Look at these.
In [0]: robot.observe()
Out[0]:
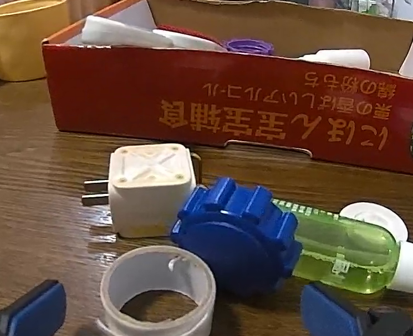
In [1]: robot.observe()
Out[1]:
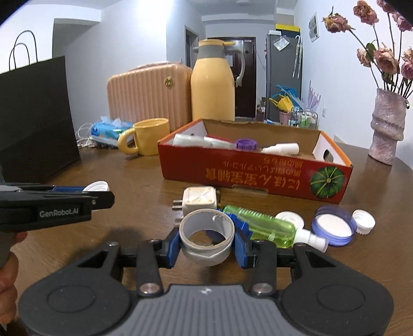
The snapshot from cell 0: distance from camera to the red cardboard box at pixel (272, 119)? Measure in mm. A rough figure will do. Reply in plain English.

It's 264 mm away.

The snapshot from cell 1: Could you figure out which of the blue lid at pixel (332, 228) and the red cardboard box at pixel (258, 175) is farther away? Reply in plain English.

The red cardboard box, by depth.

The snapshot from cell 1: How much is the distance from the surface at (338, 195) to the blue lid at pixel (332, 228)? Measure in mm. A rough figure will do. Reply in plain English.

About 74 mm, straight-line.

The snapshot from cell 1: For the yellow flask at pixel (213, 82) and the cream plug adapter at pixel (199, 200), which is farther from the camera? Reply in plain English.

the yellow flask

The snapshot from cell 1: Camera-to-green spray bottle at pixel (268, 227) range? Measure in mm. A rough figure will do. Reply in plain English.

The depth is 198 mm.

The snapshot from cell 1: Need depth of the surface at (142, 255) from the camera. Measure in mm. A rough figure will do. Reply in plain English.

Its depth is about 80 mm.

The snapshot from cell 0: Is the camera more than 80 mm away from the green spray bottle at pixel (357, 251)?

Yes

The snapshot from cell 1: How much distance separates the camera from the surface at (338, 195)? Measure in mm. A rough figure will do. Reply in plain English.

The depth is 258 mm.

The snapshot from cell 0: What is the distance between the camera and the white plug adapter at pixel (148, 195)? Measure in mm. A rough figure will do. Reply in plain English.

It's about 194 mm away.

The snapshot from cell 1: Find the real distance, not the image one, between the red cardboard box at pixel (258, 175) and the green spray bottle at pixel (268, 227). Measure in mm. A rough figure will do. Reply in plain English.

It's about 109 mm.

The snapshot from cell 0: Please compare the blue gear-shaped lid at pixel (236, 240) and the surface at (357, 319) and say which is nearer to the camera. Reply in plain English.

The surface at (357, 319), I think.

